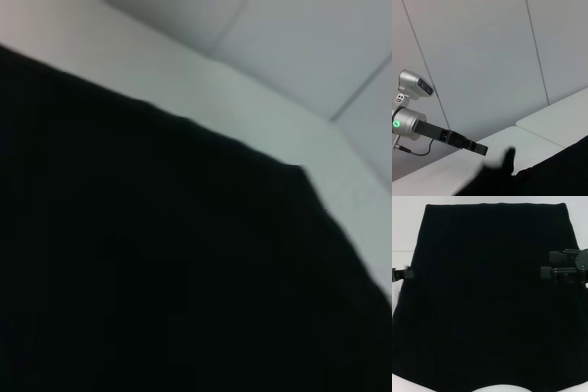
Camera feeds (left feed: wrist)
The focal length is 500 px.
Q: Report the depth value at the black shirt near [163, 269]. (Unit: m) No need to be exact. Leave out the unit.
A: 0.41
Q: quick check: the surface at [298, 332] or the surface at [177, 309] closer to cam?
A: surface at [177, 309]
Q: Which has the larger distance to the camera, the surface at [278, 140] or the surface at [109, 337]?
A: surface at [278, 140]
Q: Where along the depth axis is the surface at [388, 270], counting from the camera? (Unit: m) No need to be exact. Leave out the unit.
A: 0.72
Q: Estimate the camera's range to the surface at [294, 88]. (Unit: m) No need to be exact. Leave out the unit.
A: 1.16
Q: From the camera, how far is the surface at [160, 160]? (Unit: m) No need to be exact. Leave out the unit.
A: 0.54
